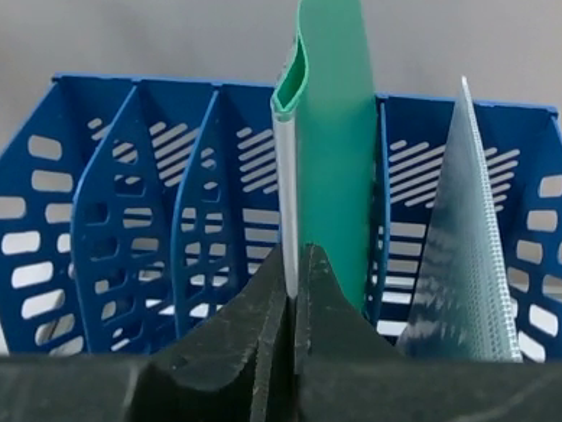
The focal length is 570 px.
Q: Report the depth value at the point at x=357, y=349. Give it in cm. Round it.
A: 8 centimeters
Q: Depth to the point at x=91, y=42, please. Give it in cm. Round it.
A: 50 centimeters
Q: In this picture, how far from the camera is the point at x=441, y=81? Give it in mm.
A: 491 millimeters
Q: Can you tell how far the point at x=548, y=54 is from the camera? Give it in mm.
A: 462 millimeters
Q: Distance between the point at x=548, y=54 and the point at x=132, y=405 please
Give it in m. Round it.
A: 0.51 meters
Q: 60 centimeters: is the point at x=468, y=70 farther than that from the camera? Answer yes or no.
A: no
